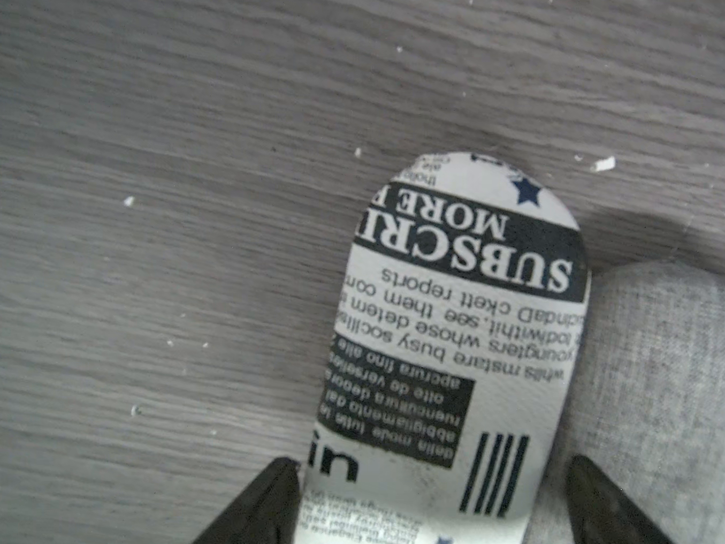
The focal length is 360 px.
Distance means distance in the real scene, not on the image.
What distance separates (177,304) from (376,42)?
0.090 m

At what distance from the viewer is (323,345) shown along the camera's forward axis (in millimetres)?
114

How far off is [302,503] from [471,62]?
0.115 m

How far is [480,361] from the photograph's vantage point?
7.7 centimetres

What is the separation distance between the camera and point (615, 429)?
0.260ft

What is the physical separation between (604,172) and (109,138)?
0.444ft

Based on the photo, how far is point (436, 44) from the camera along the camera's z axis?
9.1 centimetres

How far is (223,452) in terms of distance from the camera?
0.128 m

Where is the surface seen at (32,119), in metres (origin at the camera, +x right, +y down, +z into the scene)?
(-0.085, -0.037, 0.111)

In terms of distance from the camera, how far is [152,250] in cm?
11.5

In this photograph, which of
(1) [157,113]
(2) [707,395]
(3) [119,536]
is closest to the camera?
(2) [707,395]

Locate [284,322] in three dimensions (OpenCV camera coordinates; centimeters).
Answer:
(-2.2, 1.4, 11.4)

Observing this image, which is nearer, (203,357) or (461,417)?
(461,417)

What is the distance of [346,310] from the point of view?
0.286 feet

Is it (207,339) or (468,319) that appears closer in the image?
(468,319)

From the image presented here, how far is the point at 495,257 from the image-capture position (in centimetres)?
7.5

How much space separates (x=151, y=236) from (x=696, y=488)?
0.518ft

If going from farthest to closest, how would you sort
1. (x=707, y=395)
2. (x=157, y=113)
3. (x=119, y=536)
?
(x=119, y=536) > (x=157, y=113) > (x=707, y=395)

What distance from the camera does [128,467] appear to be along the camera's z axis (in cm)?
13.3

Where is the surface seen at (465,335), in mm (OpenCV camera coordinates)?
(23, 13, 77)

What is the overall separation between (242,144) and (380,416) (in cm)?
7.6

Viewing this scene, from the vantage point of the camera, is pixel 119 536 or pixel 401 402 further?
pixel 119 536

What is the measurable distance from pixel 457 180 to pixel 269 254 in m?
0.059
